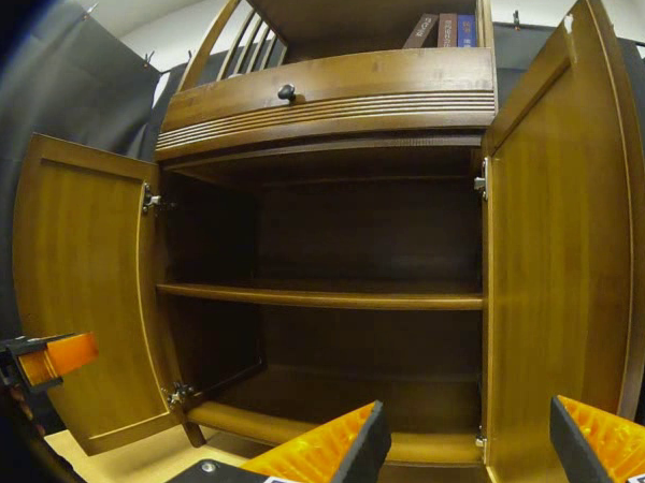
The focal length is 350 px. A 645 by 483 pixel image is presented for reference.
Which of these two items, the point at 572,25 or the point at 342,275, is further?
the point at 342,275

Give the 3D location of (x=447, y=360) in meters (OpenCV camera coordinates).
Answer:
(0.254, 0.296, 0.670)

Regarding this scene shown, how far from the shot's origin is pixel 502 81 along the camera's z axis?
0.82 m

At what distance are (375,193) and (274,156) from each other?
0.31 m

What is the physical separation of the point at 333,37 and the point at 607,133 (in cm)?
96.3

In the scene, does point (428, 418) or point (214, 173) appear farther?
point (214, 173)

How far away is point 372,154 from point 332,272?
361 millimetres

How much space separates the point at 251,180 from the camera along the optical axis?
2.471 feet

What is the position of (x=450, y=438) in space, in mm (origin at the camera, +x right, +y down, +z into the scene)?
(168, 356, 435)

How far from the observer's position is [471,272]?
2.139 ft

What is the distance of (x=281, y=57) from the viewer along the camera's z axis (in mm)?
907

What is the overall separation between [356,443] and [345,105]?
16.87 inches

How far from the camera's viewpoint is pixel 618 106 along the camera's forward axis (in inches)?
3.52

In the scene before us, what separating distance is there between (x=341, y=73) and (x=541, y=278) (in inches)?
16.07

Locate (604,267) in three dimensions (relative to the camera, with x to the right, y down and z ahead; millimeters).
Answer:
(115, 13, 107)

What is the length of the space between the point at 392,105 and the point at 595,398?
412 millimetres

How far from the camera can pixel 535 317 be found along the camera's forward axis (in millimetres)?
200

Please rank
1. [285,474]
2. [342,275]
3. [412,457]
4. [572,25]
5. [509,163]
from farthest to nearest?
[342,275]
[412,457]
[509,163]
[572,25]
[285,474]

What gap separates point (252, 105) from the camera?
0.49 m

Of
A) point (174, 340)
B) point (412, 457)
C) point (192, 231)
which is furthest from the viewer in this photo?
point (192, 231)

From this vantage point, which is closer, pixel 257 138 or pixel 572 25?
pixel 572 25

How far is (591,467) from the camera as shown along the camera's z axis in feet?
0.19

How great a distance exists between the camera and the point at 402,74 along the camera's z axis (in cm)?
40.4
